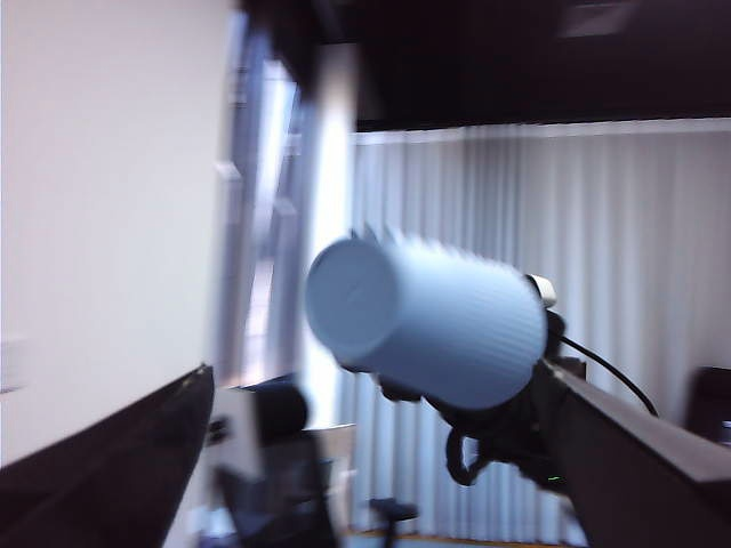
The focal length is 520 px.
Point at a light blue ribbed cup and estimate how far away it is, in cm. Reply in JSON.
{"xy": [419, 314], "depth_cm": 22.6}
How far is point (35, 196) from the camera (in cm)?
94.8
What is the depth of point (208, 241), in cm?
159.6
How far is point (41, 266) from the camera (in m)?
0.98
